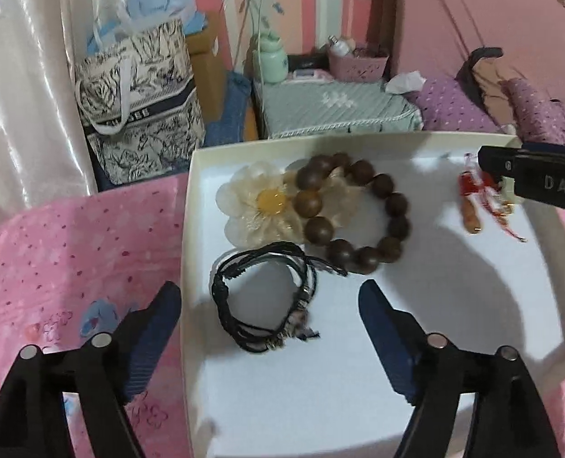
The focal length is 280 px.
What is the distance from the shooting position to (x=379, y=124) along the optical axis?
0.709 meters

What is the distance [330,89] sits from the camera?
78.0 centimetres

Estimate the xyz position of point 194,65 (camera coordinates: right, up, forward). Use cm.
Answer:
(-20.1, 37.9, 54.6)

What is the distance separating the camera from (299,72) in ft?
2.696

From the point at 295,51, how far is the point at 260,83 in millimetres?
176

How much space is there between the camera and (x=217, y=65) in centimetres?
66.6

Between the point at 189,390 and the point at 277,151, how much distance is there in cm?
17.3

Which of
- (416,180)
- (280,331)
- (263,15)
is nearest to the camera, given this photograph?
(280,331)

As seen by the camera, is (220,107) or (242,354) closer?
(242,354)

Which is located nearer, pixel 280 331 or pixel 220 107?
pixel 280 331

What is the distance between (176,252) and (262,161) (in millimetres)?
94

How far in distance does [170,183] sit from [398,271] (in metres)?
0.196

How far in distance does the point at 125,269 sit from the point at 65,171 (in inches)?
11.52

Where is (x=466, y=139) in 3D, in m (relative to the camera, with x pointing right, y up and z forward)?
(0.178, 0.082, 0.216)

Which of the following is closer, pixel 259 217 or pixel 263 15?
pixel 259 217

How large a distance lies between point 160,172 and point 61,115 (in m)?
0.313

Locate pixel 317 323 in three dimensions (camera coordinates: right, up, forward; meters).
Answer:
(0.023, -0.061, 0.171)

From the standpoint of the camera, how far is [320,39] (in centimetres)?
78.0

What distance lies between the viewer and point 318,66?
828 mm

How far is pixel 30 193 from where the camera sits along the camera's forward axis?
1.007ft

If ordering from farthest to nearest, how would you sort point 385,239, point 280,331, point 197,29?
point 197,29 → point 385,239 → point 280,331

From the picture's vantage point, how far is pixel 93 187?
37.1cm

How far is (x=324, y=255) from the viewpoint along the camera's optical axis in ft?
0.604
